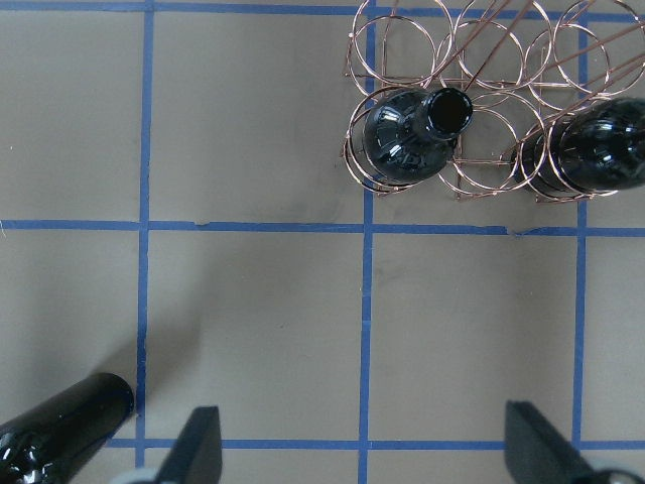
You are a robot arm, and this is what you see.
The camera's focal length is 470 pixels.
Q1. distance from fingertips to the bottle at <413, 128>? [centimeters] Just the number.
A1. 19.7

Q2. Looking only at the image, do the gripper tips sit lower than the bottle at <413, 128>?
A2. yes

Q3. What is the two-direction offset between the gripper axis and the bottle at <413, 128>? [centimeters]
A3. right: 4.5; up: 11.8

